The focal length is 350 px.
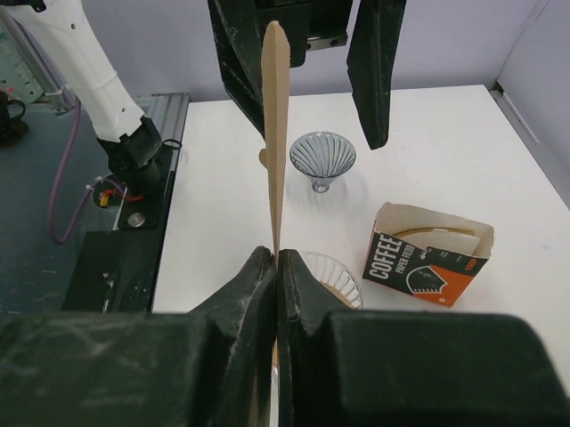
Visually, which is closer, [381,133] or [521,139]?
[381,133]

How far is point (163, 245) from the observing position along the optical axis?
0.584 meters

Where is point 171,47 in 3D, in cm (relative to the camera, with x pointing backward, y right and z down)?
(-74.9, -24.0, -35.3)

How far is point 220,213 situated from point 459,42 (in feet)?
2.092

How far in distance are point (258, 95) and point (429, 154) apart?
0.572 meters

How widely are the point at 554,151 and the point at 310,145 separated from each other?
48.9cm

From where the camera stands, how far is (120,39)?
731 mm

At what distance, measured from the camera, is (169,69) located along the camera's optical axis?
0.789m

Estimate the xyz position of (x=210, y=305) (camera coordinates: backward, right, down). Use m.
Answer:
(-0.083, -0.017, 0.023)

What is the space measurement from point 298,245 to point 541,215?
420 millimetres

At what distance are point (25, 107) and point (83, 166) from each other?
9.32 inches

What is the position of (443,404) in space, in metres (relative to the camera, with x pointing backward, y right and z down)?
(-0.028, 0.013, 0.016)

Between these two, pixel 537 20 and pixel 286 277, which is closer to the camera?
pixel 286 277

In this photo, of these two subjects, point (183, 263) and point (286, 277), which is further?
point (183, 263)

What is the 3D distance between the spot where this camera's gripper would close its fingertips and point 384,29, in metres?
0.140

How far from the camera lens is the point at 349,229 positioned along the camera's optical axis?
0.591 metres

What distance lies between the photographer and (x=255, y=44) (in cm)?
18.5

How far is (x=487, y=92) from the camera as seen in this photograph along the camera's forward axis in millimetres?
804

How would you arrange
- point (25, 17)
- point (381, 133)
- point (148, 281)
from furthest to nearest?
point (148, 281) → point (25, 17) → point (381, 133)

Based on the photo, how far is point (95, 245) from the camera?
58.4cm

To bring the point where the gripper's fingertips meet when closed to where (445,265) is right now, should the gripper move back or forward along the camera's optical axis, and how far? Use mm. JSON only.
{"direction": "forward", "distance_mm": 282}

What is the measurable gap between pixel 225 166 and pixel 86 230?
0.273 meters

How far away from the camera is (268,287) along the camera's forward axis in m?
0.098

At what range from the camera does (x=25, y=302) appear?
530 mm

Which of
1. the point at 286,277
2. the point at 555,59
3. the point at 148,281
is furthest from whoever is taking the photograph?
the point at 555,59

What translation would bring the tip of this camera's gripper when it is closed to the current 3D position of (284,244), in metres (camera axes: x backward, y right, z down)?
(-0.428, 0.005, 0.036)

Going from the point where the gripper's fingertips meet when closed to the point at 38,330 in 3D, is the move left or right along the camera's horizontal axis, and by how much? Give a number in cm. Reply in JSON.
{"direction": "left", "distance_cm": 2.0}
